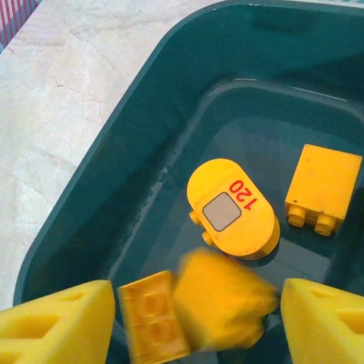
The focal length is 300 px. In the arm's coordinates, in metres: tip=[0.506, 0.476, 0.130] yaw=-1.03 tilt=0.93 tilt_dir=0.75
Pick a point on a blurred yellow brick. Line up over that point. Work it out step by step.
Blurred yellow brick: at (222, 299)
Spot straight below the gripper: (230, 305)
Offset right in the picture ≈ -0.004 m
Offset up in the picture ≈ 0.003 m
Picture right, in the arm's axes = (cos(yaw), sin(yaw)) = (cos(-1.03), sin(-1.03)) = (0.515, -0.857)
Picture up, in the arm's axes = (-sin(yaw), cos(yaw)) = (0.857, 0.515)
Move = offset right × picture right + offset up × picture up = -0.004 × (0.515, -0.857) + 0.003 × (0.857, 0.515) = (0.001, 0.005) m
New position = tip + move = (0.506, 0.476) + (0.001, 0.005) = (0.507, 0.481) m
Distance to move = √(0.001² + 0.005²) = 0.005 m
Lined up already (within 0.02 m)? 0.005 < 0.02, so yes
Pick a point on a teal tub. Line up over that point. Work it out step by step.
Teal tub: at (83, 197)
Spot straight below the gripper: (230, 305)
Offset right in the picture ≈ -0.084 m
Offset up in the picture ≈ 0.062 m
Picture right, in the arm's axes = (cos(yaw), sin(yaw)) = (cos(-1.03), sin(-1.03)) = (0.515, -0.857)
Picture up, in the arm's axes = (-sin(yaw), cos(yaw)) = (0.857, 0.515)
Move = offset right × picture right + offset up × picture up = -0.084 × (0.515, -0.857) + 0.062 × (0.857, 0.515) = (0.010, 0.104) m
New position = tip + move = (0.506, 0.476) + (0.010, 0.104) = (0.516, 0.580) m
Distance to move = √(0.010² + 0.104²) = 0.104 m
Lined up already (within 0.02 m)? 0.104 ≥ 0.02, so no
